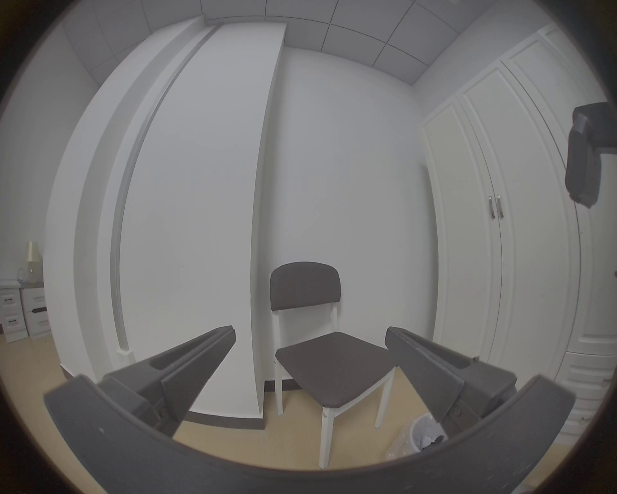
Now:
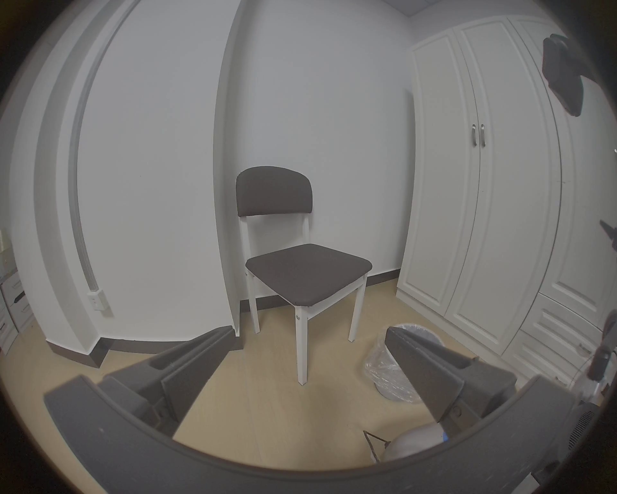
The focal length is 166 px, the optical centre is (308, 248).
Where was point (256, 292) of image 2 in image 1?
[283, 375]
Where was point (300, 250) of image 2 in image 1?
[328, 340]
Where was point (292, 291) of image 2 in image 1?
[319, 390]
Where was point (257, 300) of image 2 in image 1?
[283, 382]
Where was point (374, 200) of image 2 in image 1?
[400, 281]
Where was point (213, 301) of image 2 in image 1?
[241, 385]
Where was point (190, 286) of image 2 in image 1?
[221, 369]
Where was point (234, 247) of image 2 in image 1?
[263, 331]
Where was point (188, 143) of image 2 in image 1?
[228, 244]
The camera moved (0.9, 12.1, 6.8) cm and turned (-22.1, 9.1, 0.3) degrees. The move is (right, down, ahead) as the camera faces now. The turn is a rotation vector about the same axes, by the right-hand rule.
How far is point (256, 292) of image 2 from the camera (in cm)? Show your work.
In image 1: (283, 375)
Lens distortion: too large to triangulate
Depth ≈ 96.2 cm
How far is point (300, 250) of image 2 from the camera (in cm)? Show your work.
In image 1: (328, 340)
Lens distortion: too large to triangulate
Depth ≈ 75.9 cm
